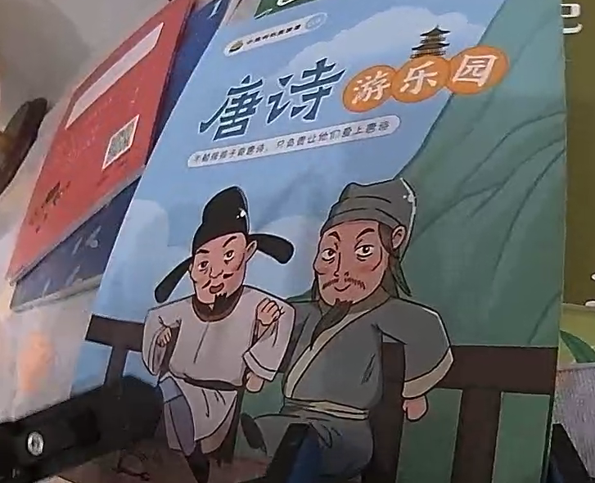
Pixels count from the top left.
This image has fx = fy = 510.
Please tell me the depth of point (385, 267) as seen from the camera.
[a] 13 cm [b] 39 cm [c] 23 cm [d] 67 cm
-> a
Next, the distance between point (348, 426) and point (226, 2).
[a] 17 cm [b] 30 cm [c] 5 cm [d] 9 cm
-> b
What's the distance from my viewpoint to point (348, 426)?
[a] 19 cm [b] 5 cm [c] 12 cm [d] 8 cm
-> c
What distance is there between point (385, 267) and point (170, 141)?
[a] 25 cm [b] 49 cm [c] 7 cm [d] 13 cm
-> d
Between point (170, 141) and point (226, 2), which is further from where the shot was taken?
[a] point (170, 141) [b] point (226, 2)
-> b
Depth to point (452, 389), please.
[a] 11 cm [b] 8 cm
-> a
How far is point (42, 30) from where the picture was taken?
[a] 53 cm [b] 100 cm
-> a
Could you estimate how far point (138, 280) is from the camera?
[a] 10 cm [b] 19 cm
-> b
